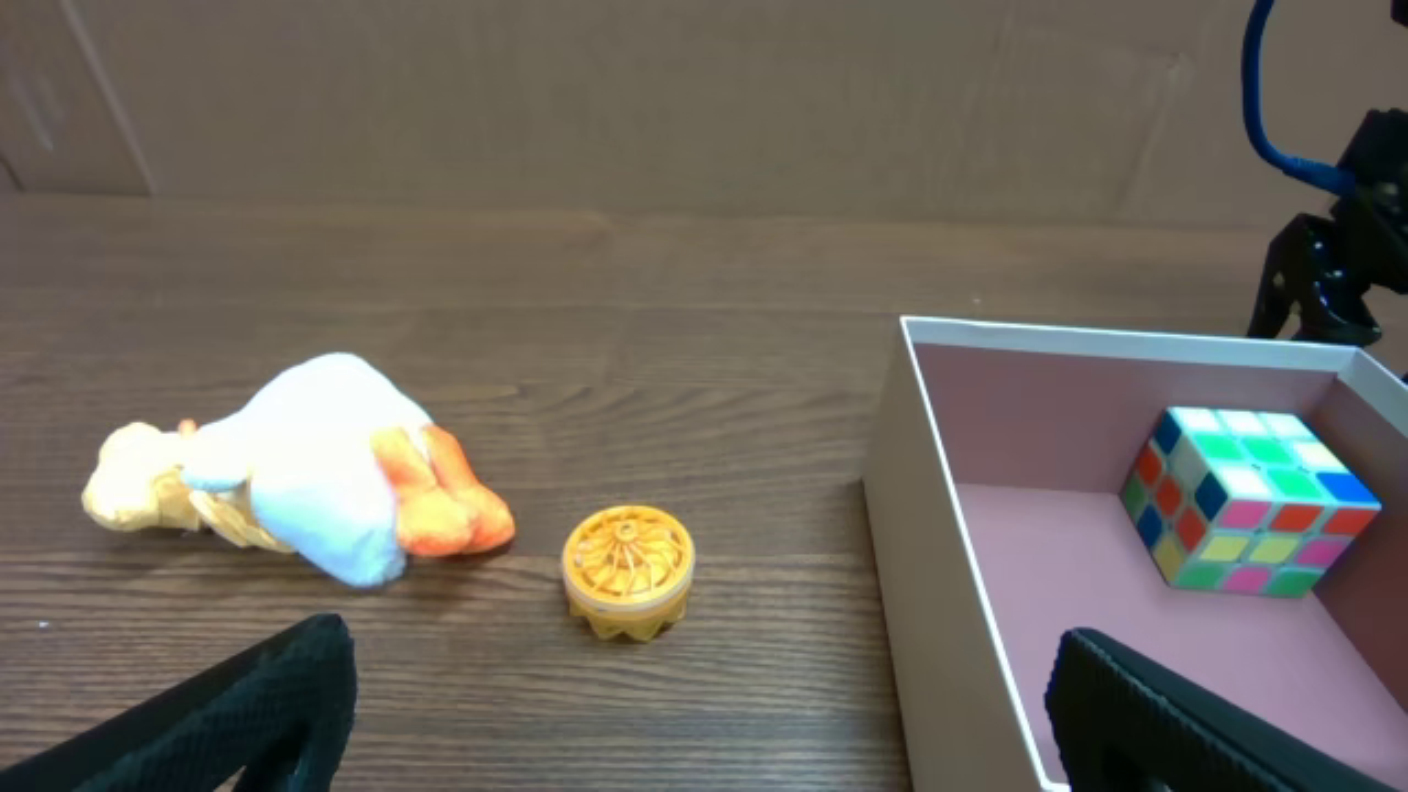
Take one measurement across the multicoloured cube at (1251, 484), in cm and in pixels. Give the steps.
Actual span ≈ 7.7 cm
Opposite edges: (1242, 593), (1258, 413)
Span in pixels = √((1258 − 1242)² + (593 − 413)²) = 181 px
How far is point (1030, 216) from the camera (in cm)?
61.2
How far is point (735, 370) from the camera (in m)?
0.422
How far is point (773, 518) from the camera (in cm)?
32.8
